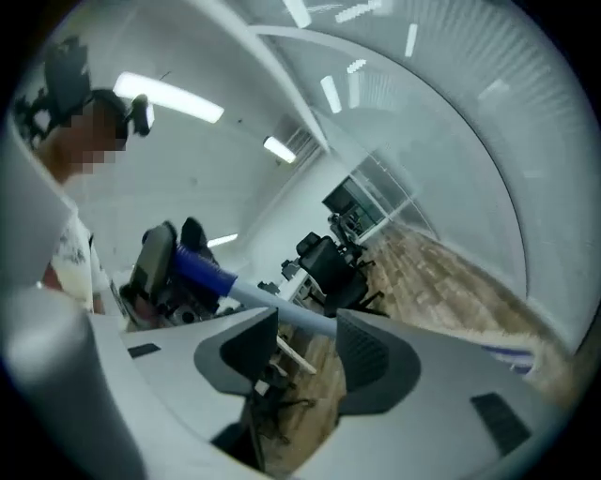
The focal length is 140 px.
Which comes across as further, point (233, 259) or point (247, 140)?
point (233, 259)

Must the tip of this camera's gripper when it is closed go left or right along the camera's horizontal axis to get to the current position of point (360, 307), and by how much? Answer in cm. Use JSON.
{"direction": "right", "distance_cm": 70.7}

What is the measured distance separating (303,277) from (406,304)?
1463 mm

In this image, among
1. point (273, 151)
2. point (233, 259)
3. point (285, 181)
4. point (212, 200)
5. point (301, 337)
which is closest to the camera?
point (301, 337)

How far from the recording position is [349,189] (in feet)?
14.901

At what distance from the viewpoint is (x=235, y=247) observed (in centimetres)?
550.1

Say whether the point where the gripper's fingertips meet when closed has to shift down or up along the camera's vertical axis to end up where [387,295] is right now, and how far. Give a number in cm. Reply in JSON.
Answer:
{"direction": "down", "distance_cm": 64.4}

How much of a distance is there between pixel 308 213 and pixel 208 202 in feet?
9.910

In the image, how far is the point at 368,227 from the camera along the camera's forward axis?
185.89 inches

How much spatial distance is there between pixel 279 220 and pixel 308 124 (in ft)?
10.447

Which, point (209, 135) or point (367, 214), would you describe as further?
point (367, 214)

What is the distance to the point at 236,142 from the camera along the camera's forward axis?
8.478ft

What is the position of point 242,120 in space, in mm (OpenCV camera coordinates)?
(-1219, -2470, 2245)

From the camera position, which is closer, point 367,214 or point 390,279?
point 390,279

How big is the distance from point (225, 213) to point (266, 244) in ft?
6.011

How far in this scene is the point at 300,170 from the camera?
13.706ft

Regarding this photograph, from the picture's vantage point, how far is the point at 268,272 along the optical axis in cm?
541.7

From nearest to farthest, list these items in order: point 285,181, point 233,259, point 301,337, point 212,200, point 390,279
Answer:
point 390,279, point 301,337, point 212,200, point 285,181, point 233,259

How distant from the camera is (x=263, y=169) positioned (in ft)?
12.654

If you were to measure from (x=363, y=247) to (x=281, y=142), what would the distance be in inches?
150.99

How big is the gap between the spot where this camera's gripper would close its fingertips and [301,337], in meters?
2.562

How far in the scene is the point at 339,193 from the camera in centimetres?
464.1

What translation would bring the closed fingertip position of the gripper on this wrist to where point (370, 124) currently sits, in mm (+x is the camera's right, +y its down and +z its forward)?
(575, -1032, 809)

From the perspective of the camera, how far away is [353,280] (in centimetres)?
156.3

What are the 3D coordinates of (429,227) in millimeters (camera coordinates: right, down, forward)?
(1810, -195, 1613)

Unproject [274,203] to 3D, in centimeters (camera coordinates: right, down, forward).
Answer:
(-96.6, -129.3, 478.3)

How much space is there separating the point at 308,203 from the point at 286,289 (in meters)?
3.136
